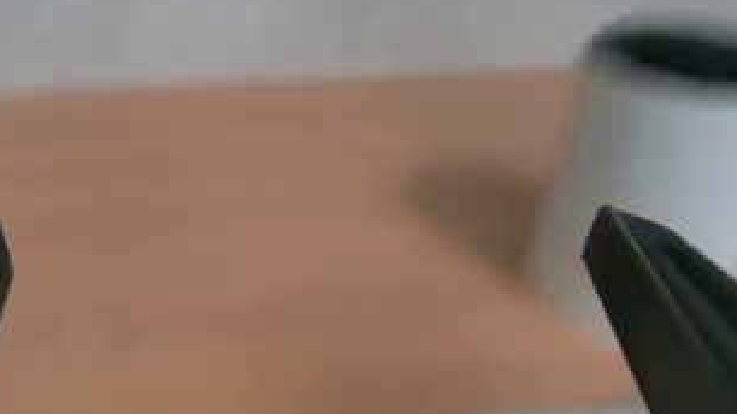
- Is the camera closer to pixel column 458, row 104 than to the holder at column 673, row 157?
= No.
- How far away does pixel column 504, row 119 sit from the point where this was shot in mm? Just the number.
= 974
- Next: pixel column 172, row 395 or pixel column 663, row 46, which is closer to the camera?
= pixel column 172, row 395
